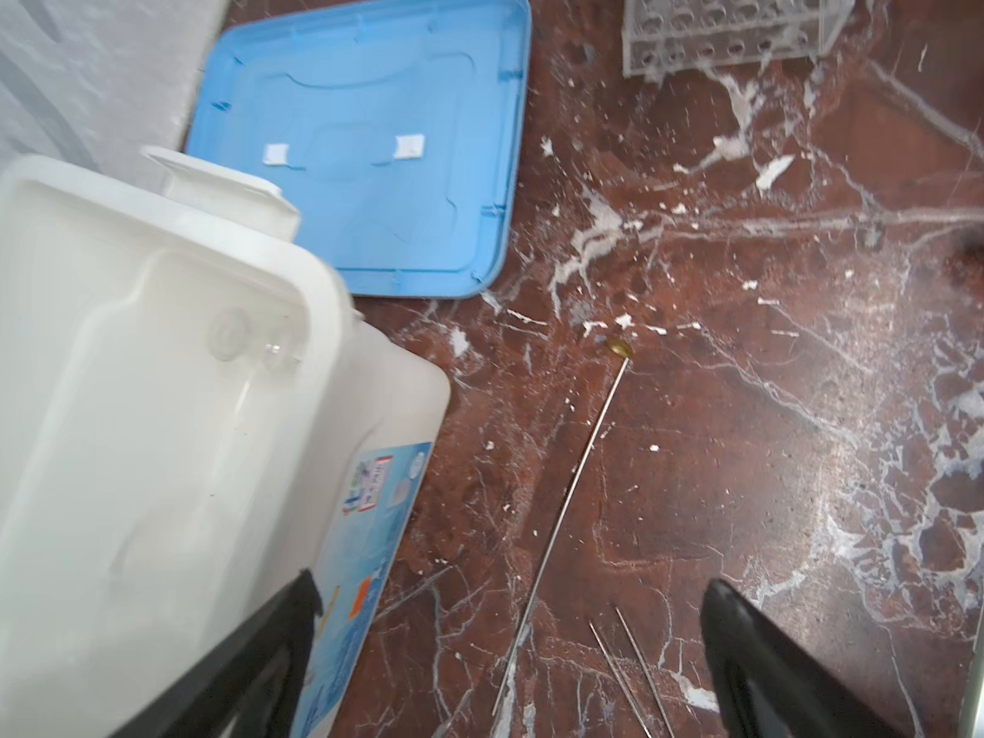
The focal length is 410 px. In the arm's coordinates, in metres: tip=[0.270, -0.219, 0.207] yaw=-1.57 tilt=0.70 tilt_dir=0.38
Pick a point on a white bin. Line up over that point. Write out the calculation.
White bin: pixel (179, 428)
Spot straight below the gripper: (589, 501)
Error right in the picture ≈ -0.316 m
Error up in the picture ≈ 0.047 m
Picture right, in the arm's axes = (cos(yaw), sin(yaw)) = (cos(-1.57), sin(-1.57)) = (0.001, -1.000)
Picture up, in the arm's axes = (-sin(yaw), cos(yaw)) = (1.000, 0.001)
Move = error right · picture right + error up · picture up = -0.316 · (0.001, -1.000) + 0.047 · (1.000, 0.001) = (0.047, 0.316) m
Goal = tip + move = (0.270, -0.219) + (0.047, 0.316) = (0.317, 0.097) m
Length of the move = √(0.047² + 0.316²) = 0.319 m
Lined up to begin with (within 0.02 m)? 0.319 ≥ 0.02, so no
